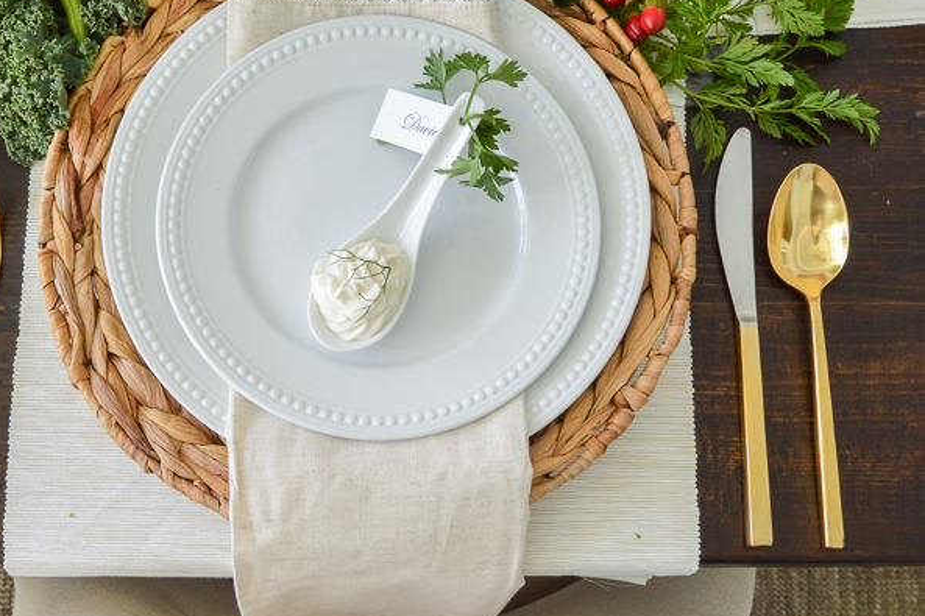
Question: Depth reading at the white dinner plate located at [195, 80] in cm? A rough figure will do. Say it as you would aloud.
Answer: fifty-five centimetres

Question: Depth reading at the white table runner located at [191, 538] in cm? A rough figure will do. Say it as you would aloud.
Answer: fifty-five centimetres

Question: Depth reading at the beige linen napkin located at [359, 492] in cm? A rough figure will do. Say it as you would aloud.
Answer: fifty-one centimetres

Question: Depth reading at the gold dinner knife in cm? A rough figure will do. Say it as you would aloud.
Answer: fifty-eight centimetres

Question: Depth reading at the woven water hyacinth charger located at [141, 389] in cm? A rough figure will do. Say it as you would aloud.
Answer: fifty-two centimetres

